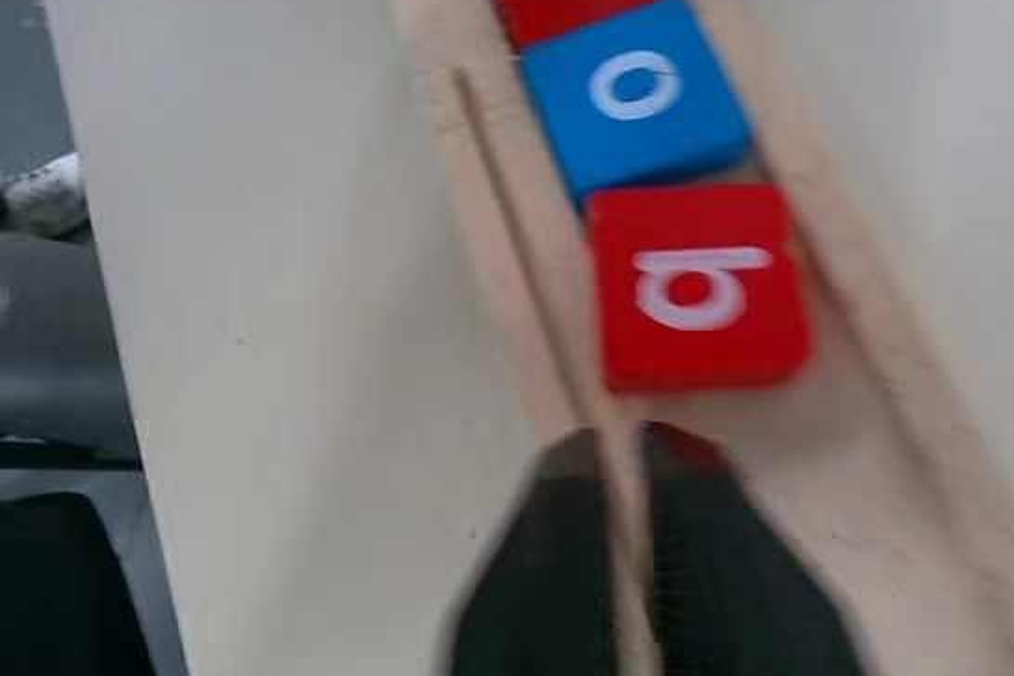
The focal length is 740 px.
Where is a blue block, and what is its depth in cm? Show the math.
Pixel: (634, 93)
Edges: (550, 135), (723, 72)
Size in pixels = √((723 - 550)² + (135 - 72)²) = 184 px
Real size ≈ 3.1 cm
Depth = focal length · real size / size in pixels = 740 · 3.1 / 184 = 12.5 cm
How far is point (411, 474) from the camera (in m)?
0.135
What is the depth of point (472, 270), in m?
0.140
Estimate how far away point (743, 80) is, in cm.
13.4
